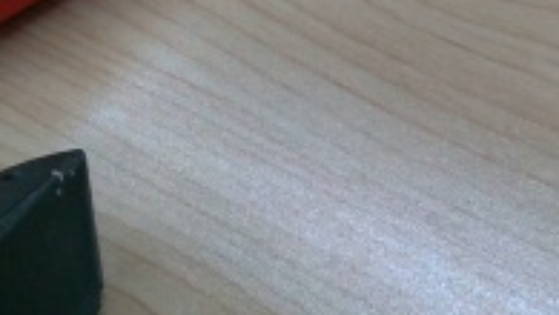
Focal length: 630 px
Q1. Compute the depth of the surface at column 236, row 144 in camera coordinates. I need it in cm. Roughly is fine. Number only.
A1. 11

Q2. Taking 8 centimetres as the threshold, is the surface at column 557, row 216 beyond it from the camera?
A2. Yes.

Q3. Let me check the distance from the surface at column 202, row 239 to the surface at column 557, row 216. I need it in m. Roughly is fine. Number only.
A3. 0.06

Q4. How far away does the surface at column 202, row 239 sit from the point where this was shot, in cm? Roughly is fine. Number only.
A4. 10

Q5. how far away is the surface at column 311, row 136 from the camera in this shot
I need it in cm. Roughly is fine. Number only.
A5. 11

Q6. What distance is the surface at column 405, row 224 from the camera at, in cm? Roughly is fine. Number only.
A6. 10

